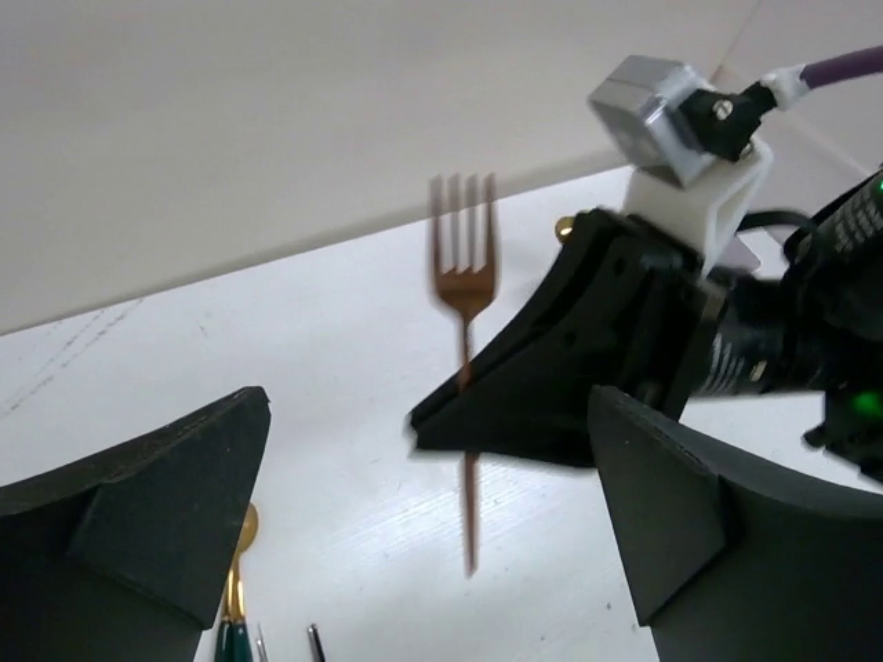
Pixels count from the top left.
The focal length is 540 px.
With respect to the fingers, the dark green handle is located on the left.
